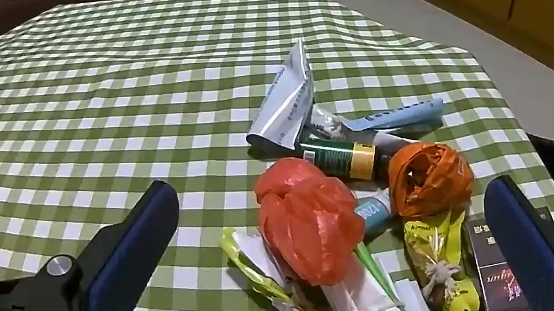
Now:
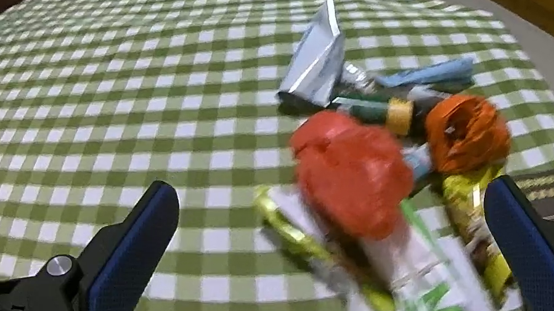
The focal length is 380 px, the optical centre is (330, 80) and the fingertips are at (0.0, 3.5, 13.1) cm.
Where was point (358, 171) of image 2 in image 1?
[308, 223]
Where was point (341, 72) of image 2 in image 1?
[310, 115]
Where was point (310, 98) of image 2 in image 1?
[279, 142]
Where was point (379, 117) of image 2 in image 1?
[343, 161]
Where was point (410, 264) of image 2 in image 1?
[363, 307]
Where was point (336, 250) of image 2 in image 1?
[295, 291]
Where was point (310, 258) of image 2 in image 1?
[271, 297]
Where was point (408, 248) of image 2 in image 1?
[362, 292]
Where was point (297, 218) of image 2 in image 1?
[258, 261]
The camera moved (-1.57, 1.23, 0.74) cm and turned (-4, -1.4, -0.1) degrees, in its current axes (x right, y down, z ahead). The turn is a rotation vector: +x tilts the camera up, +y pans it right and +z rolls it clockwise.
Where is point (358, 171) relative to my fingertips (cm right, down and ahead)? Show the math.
Match in image 1: (308, 223)
Lens distortion: small
Corrected for the turn = (308, 223) rotated by (4, 1.4, 0.1) degrees = (317, 193)
Parallax in x = 317 - 358 = -41 px
Pixels from centre = 317 - 330 = -13 px
Depth = (focal length * move right - pixels from centre * move ahead) / parallax = (380 * (-1.57) - (-13) * 0.74) / (-41) = (-596.6 - (-9.62)) / (-41) = -586.98 / (-41) = 14.3 cm
Right of the camera = (x - centre x) * depth / focal length = (358 - 330) * 14.3 / 380 = 1.1 cm
Down from the camera = (y - centre y) * depth / focal length = (171 - 80) * 14.3 / 380 = 3.4 cm
Offset = (right, down, depth) - fingertips = (1.1, 3.4, 14.3) - (0.0, 3.5, 13.1) = (1.1, -0.1, 1.2) cm
Is that point where the fingertips would close? maybe
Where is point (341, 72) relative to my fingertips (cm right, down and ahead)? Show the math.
Match in image 1: (310, 115)
Lens distortion: small
Corrected for the turn = (310, 115) rotated by (4, 1.4, 0.1) degrees = (319, 88)
Parallax in x = 319 - 341 = -22 px
Pixels from centre = 319 - 330 = -11 px
Depth = (focal length * move right - pixels from centre * move ahead) / parallax = (380 * (-1.57) - (-11) * 0.74) / (-22) = (-596.6 - (-8.14)) / (-22) = -588.46 / (-22) = 26.7 cm
Right of the camera = (x - centre x) * depth / focal length = (341 - 330) * 26.7 / 380 = 0.8 cm
Down from the camera = (y - centre y) * depth / focal length = (72 - 80) * 26.7 / 380 = -0.6 cm
Offset = (right, down, depth) - fingertips = (0.8, -0.6, 26.7) - (0.0, 3.5, 13.1) = (0.8, -4.1, 13.6) cm
Is that point where the fingertips would close? no
